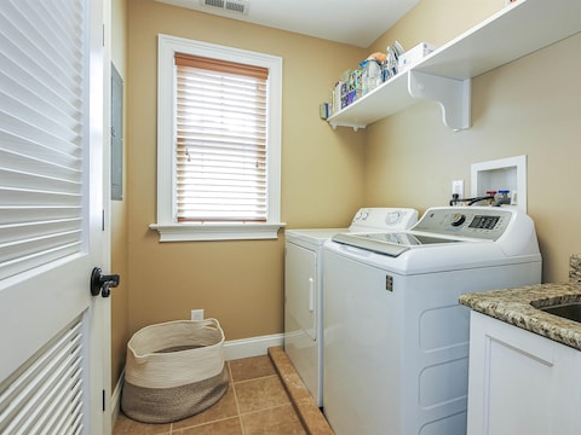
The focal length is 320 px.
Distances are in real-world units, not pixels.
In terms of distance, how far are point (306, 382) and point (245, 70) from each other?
7.16ft

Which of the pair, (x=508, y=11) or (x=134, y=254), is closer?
(x=508, y=11)

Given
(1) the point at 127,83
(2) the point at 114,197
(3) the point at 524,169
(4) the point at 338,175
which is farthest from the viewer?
(4) the point at 338,175

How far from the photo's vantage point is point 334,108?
252 cm

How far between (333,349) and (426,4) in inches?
83.7

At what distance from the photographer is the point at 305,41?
2.55 metres

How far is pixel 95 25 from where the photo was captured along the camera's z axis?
0.97 meters

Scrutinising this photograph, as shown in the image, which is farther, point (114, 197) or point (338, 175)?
point (338, 175)

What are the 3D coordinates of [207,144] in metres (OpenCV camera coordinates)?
(-0.58, -0.53, 2.39)

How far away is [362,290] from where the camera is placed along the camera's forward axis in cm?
129

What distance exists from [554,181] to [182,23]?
2.44 metres

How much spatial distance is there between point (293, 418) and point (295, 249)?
98 cm

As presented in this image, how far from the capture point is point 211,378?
1938 mm

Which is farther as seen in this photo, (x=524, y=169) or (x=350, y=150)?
(x=350, y=150)

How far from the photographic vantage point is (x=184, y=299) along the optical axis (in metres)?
2.37

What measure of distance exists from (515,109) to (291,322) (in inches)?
73.4

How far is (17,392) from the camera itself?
0.63m

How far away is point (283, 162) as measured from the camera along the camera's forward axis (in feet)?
8.28

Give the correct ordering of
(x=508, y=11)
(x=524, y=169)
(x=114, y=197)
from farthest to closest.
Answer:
(x=114, y=197) > (x=524, y=169) > (x=508, y=11)

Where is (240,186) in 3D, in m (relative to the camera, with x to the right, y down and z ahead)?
(-0.36, -0.23, 2.45)

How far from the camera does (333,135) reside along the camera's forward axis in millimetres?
2631

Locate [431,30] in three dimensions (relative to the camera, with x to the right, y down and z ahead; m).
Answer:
(0.87, -1.15, 1.88)

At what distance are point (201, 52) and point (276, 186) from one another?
107 centimetres
